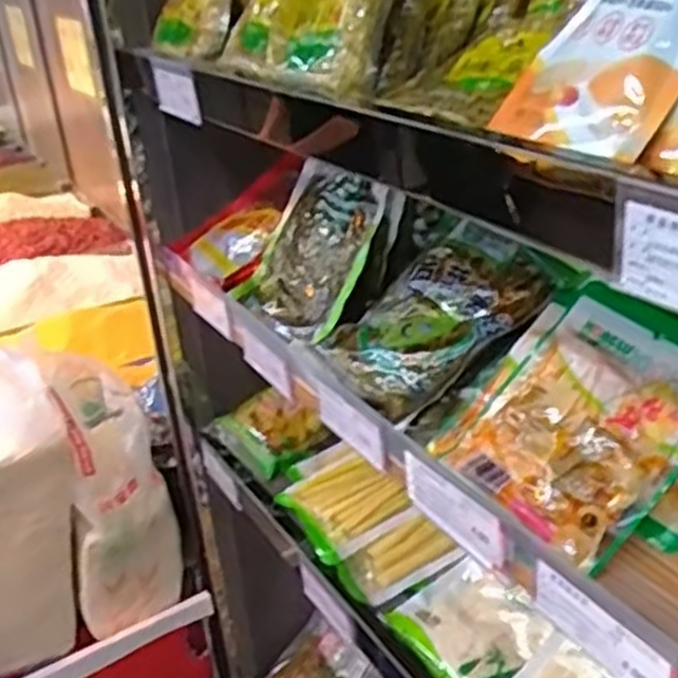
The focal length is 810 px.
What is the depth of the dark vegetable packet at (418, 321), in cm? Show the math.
Edges: (355, 391), (520, 246)
Physical span ~ 17.7 cm
Span in pixels = sqrt((520 - 355)**2 + (391 - 246)**2) = 220 px
Distance = focal length * physical span / span in pixels = 810 * 17.7 / 220 = 65.2 cm
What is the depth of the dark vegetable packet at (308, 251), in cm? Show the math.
Edges: (363, 176), (273, 328)
Physical span ~ 17.0 cm
Span in pixels = sqrt((363 - 273)**2 + (328 - 176)**2) = 177 px
Distance = focal length * physical span / span in pixels = 810 * 17.0 / 177 = 77.8 cm
